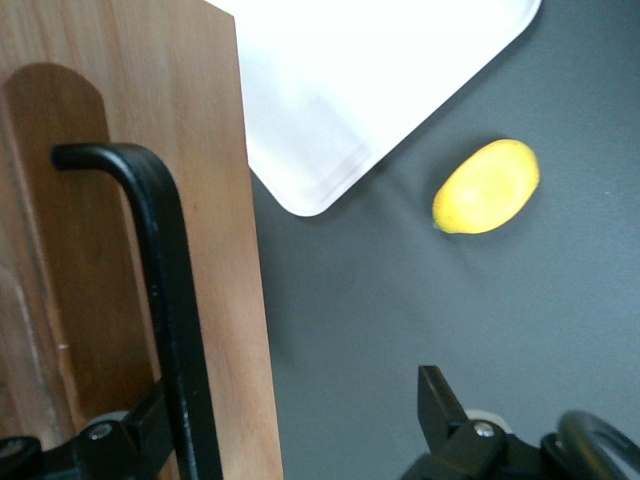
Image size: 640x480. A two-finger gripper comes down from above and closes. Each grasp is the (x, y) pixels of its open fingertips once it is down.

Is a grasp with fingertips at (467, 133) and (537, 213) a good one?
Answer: Yes

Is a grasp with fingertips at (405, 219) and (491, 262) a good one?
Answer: No

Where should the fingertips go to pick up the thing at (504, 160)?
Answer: [[449, 157], [517, 222]]

